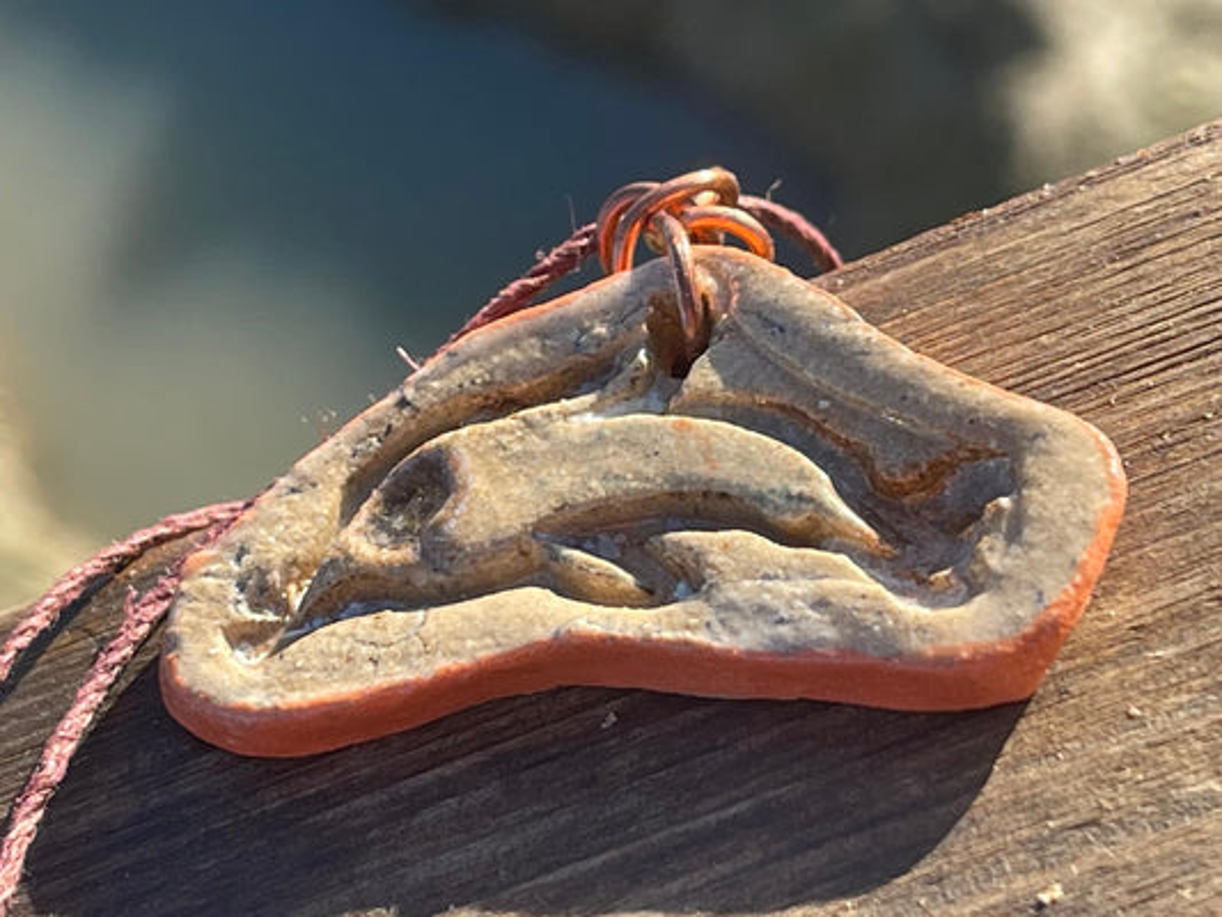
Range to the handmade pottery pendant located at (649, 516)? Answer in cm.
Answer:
10.0 centimetres
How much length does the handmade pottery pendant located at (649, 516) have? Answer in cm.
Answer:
5.0 centimetres
